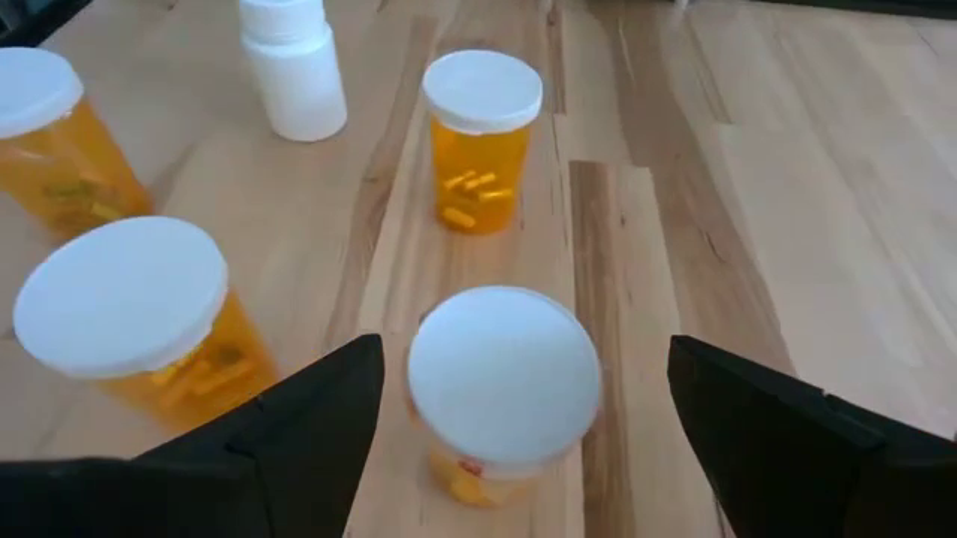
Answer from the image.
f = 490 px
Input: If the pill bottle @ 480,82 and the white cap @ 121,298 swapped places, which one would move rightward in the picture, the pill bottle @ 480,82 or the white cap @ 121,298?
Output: the white cap
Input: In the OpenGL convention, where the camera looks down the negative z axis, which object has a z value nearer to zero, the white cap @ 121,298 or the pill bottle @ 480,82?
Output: the white cap
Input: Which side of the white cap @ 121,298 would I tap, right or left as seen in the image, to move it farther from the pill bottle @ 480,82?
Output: right
